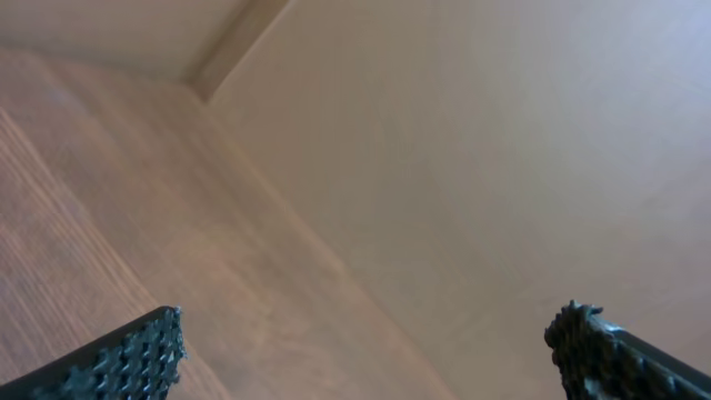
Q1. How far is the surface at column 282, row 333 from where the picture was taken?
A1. From where the picture was taken, the surface at column 282, row 333 is about 45.1 cm away.

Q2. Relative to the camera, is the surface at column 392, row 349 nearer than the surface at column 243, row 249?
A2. nope

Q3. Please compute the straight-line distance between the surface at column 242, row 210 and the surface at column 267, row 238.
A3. The actual distance between the surface at column 242, row 210 and the surface at column 267, row 238 is close to 5.9 cm.

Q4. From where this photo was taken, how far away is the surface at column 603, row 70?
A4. The surface at column 603, row 70 lies at roughly 55.2 cm from the camera.

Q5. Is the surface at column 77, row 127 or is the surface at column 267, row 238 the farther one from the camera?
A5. As for the surface at column 77, row 127 and the surface at column 267, row 238, the farther away is the surface at column 267, row 238.

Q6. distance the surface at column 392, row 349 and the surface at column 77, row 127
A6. The surface at column 77, row 127 lies at a distance from the surface at column 392, row 349 of about 55.7 cm.

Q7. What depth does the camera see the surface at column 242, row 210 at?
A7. By my estimate, the surface at column 242, row 210 is 57.2 cm from the camera.

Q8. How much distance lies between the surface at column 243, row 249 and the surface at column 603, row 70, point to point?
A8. Straight-line distance, the surface at column 243, row 249 to the surface at column 603, row 70: 60.7 cm.

